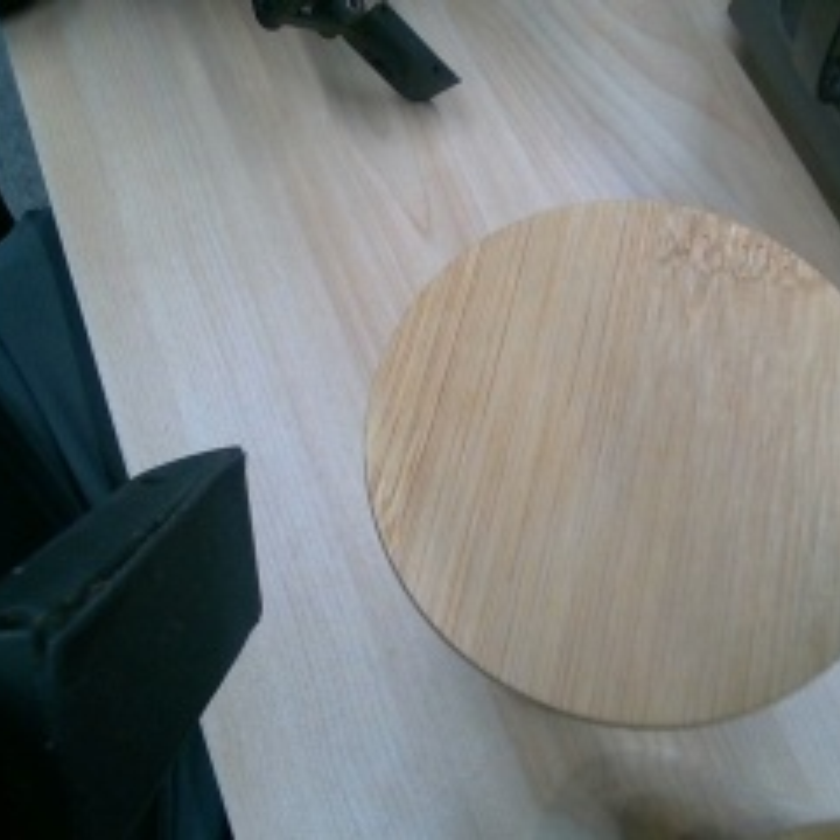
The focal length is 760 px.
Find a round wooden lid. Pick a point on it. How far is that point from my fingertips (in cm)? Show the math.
Where the fingertips would meet: pixel (587, 464), depth ≈ 11.2 cm
Round wooden lid: pixel (645, 446), depth ≈ 9.2 cm
Forward = object depth - fingertip depth = 9.2 - 11.2 = -2.0 cm
Right of the fingertips ≈ 0.5 cm
Down from the fingertips ≈ -0.3 cm
Straight-line distance = √(forward² + right² + down²) = √((-2.0)² + 0.5² + (-0.3)²) = 2.1 cm
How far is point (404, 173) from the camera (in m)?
0.292
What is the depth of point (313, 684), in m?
0.228
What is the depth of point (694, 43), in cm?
31.9
